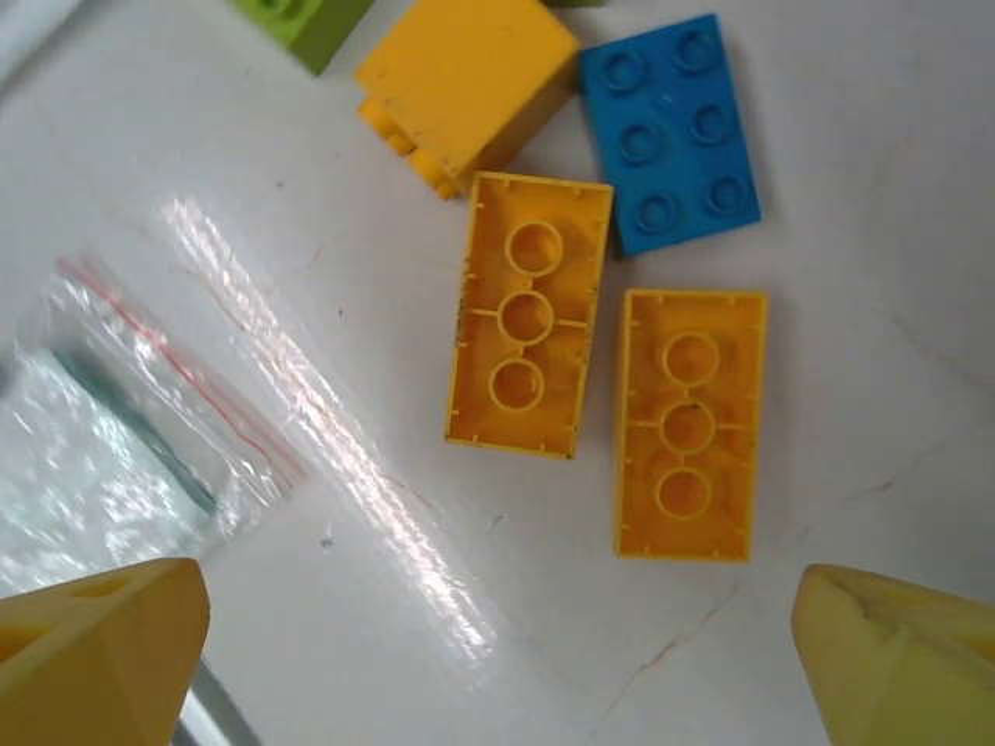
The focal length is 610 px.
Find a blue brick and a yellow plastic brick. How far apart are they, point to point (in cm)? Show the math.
Blue brick: pixel (658, 86), depth ≈ 13.7 cm
Yellow plastic brick: pixel (537, 229), depth ≈ 14.1 cm
Offset across the image ≈ 4.1 cm
Depth offset = 14.1 - 13.7 = 0.4 cm
Distance = sqrt(offset across the image^2 + depth offset^2) = sqrt(4.1^2 + 0.4^2) = 4.1 cm
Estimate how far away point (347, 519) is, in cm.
17.5
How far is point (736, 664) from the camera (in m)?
0.170
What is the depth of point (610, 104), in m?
0.138
